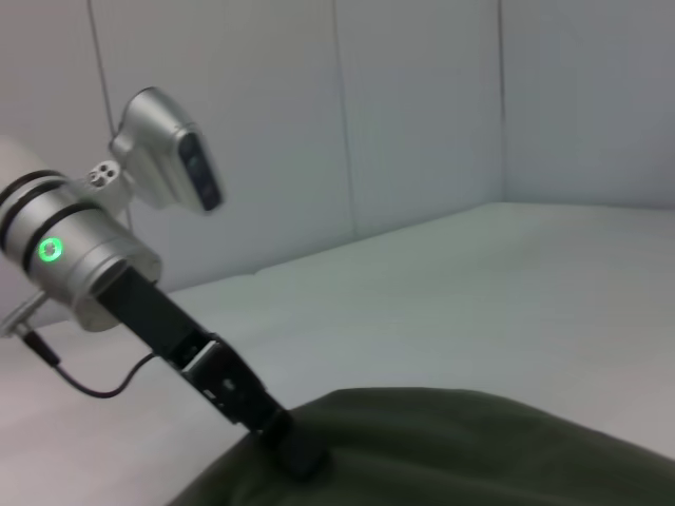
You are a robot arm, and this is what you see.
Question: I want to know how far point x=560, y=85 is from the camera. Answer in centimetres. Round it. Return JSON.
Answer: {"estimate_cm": 116}

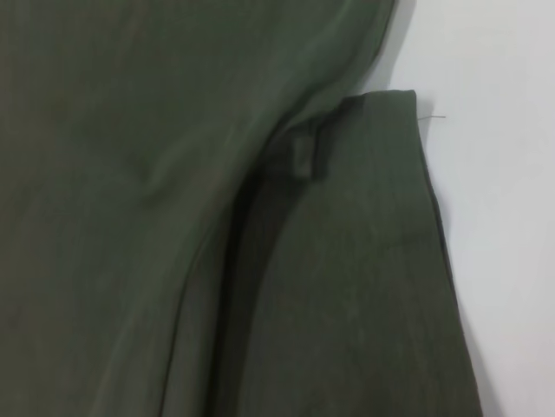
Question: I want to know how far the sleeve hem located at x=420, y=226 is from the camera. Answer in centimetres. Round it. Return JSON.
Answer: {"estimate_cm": 22}

